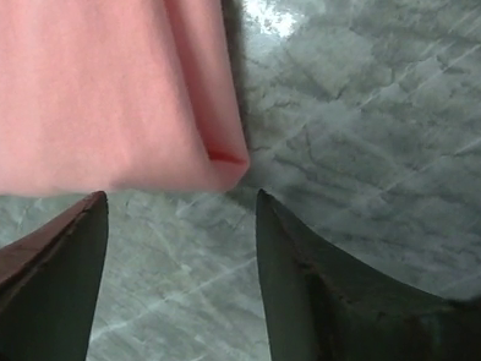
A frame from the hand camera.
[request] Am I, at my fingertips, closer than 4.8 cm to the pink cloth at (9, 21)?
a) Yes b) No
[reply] b
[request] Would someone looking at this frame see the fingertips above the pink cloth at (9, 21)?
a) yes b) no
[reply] b
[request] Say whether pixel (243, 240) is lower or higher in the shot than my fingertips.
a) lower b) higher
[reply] a
